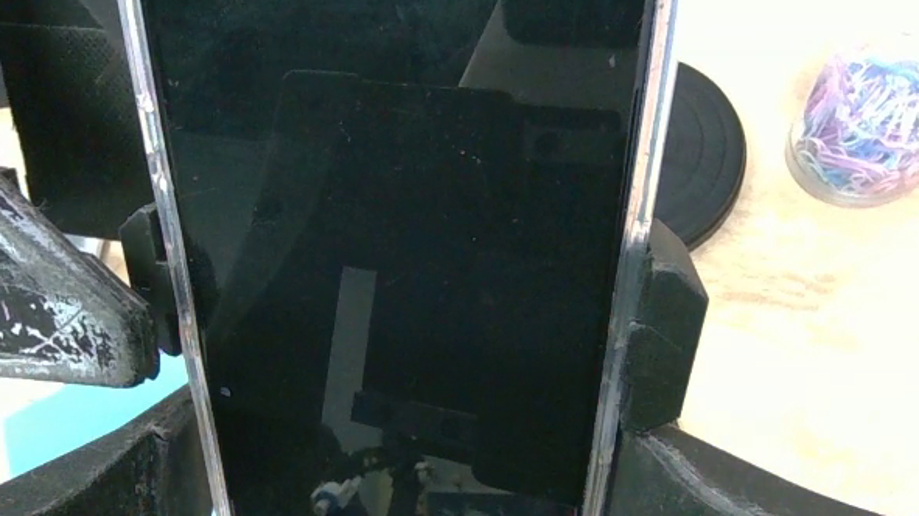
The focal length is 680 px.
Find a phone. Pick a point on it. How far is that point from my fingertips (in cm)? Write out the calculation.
Where the fingertips would meet: at (400, 391), depth ~ 15.0 cm
Phone: at (401, 92), depth ~ 9.4 cm
Ahead = object depth - fingertip depth = 9.4 - 15.0 = -5.6 cm
Right of the fingertips ~ 0.1 cm
Down from the fingertips ~ -4.7 cm
Distance = sqrt(ahead**2 + right**2 + down**2) = sqrt((-5.6)**2 + 0.1**2 + (-4.7)**2) = 7.3 cm
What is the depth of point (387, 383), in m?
0.12
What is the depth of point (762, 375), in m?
0.29
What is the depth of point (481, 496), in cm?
12.3
